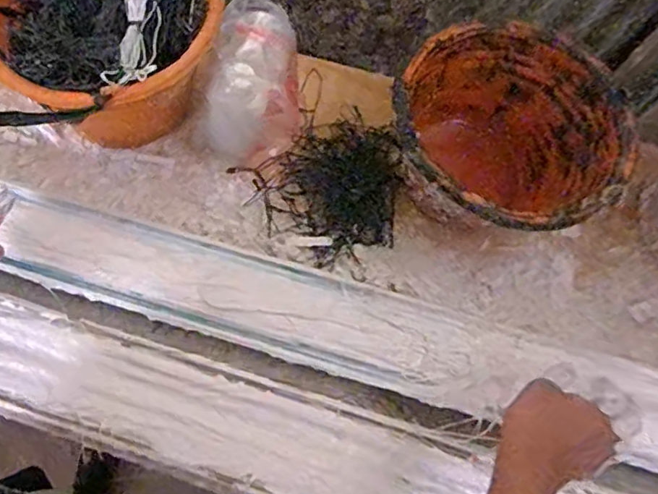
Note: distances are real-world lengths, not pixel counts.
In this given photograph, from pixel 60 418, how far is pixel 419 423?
1.310 ft

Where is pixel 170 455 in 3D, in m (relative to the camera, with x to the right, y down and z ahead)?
(-0.179, 0.230, 0.604)

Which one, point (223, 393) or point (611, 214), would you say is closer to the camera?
point (223, 393)

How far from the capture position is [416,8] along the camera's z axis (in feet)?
4.27

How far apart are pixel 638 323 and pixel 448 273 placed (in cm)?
23.5

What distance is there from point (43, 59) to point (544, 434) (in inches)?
24.44

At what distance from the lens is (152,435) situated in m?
0.61

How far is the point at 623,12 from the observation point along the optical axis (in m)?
1.23

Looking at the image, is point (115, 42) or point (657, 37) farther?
point (657, 37)

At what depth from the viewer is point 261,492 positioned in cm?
61.3

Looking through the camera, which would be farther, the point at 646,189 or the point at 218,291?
the point at 646,189

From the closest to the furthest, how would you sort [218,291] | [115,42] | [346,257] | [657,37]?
[115,42]
[218,291]
[346,257]
[657,37]

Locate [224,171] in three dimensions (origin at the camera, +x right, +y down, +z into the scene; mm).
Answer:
(-153, -108, 775)

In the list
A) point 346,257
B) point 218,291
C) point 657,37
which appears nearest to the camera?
point 218,291

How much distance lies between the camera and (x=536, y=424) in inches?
21.55

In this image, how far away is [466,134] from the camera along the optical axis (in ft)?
2.65

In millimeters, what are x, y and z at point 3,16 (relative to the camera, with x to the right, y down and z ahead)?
(-388, -276, 590)

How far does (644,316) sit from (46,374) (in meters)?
0.75

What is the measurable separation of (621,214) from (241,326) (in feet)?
1.70

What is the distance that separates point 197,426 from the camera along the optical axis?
2.028 feet

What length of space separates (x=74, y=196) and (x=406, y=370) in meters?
0.48

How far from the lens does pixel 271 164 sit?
2.588 feet

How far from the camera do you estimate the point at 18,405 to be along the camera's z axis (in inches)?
22.87
